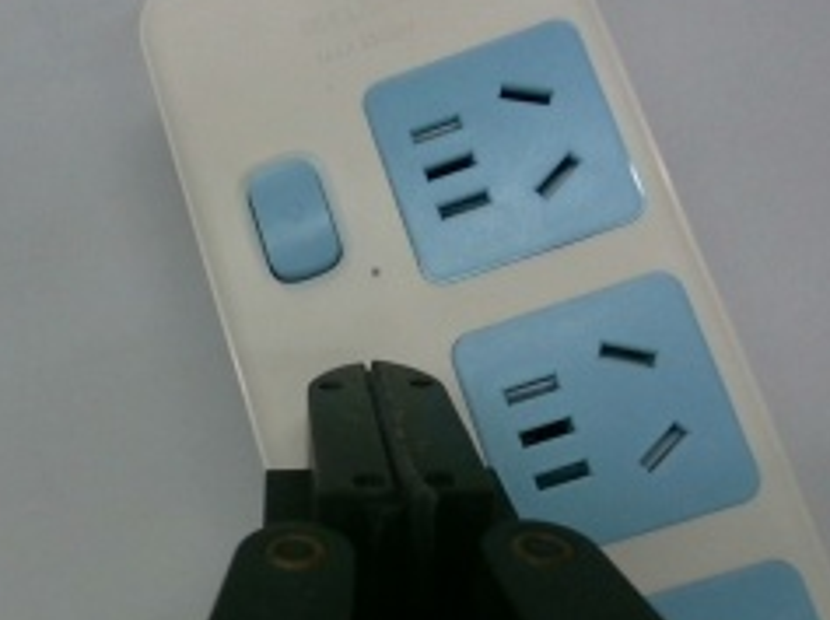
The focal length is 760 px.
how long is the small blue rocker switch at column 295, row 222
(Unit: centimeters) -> 1.9 cm end to end.
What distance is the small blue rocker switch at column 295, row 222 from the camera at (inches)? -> I'd estimate 4.6 in.
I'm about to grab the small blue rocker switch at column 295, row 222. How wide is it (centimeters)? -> 1.1 cm or so.
